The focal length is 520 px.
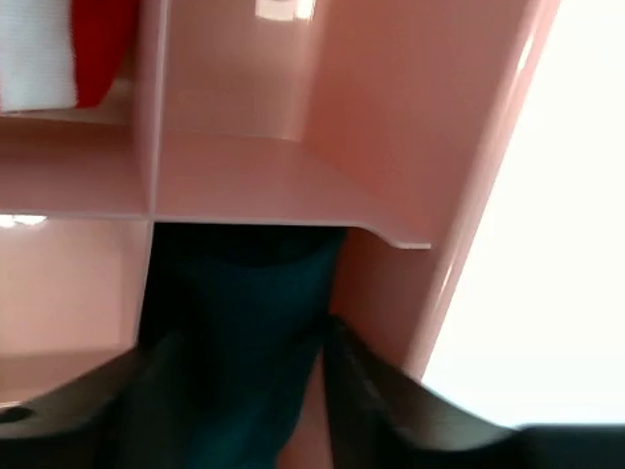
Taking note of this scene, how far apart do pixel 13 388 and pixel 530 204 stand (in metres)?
0.221

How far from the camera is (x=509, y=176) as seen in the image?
0.219 metres

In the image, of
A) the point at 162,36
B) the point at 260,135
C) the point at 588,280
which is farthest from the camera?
the point at 588,280

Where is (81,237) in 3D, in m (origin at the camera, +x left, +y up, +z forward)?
(0.075, -0.001, 0.164)

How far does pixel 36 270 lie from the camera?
0.163 m

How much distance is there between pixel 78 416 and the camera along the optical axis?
70mm

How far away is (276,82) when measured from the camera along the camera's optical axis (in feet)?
0.539

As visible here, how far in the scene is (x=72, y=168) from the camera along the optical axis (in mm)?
116

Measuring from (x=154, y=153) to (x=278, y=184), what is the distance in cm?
4.0

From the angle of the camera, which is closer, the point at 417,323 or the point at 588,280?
the point at 417,323

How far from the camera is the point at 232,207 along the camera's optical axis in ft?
0.367

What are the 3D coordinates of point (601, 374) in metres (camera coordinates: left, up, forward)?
(-0.175, -0.085, 0.319)

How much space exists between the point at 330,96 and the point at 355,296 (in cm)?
5.9

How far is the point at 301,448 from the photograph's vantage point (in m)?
0.169

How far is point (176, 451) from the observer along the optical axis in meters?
0.123

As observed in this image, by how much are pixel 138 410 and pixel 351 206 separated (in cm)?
6.7

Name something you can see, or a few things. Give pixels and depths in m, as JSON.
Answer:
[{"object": "dark green sock", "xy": [242, 391], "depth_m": 0.140}]
